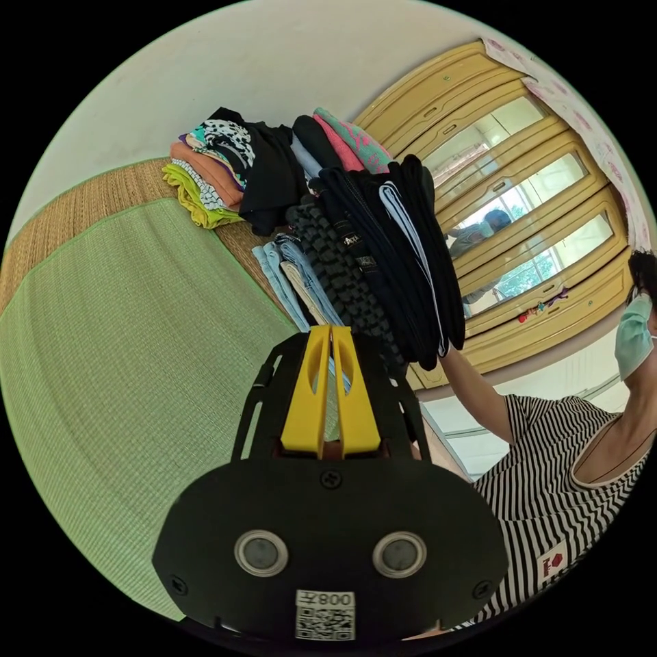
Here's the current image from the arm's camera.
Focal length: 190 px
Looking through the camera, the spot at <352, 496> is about 43 millimeters away.
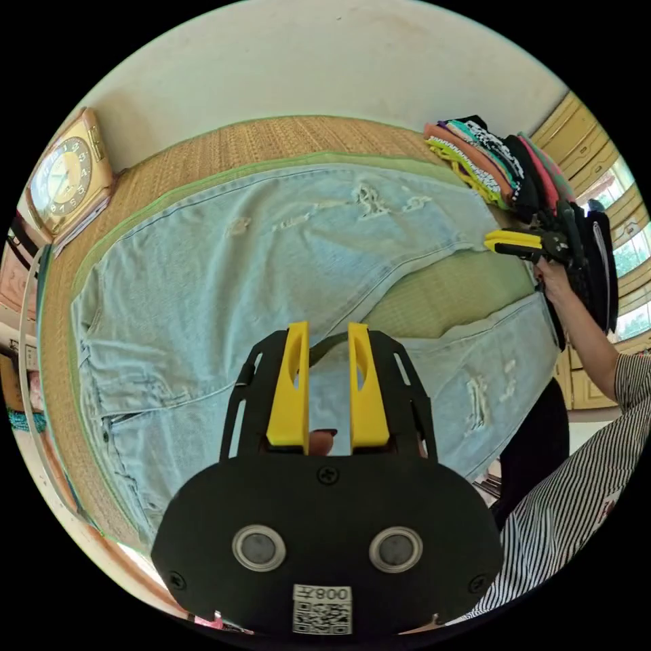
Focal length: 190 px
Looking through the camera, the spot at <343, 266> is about 233 millimeters away.
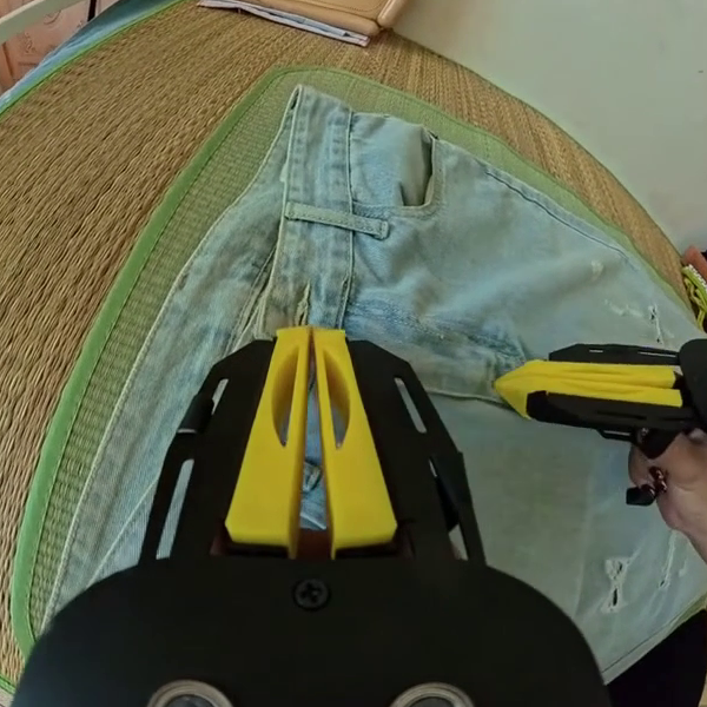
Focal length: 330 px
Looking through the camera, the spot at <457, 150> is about 277 millimeters away.
